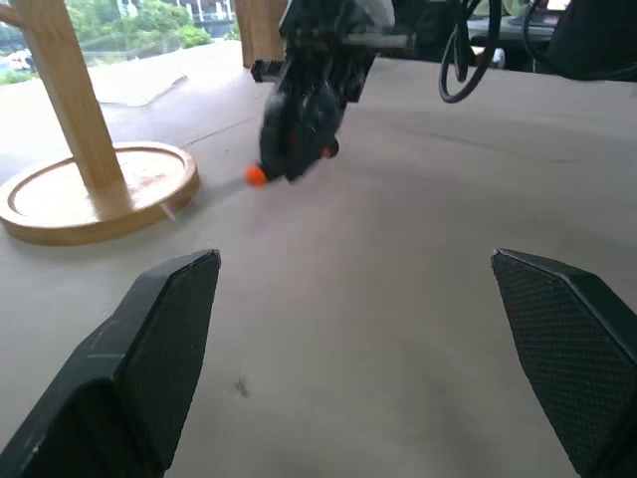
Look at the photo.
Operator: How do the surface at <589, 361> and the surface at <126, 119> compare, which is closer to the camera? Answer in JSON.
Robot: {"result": "surface at <589, 361>"}
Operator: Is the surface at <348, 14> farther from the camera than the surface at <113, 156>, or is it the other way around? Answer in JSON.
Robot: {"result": "surface at <113, 156>"}
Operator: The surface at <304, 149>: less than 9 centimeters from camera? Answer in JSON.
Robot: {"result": false}
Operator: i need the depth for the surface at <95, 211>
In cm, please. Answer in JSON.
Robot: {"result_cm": 23.0}
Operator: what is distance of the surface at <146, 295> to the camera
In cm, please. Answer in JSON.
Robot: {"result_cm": 7.0}
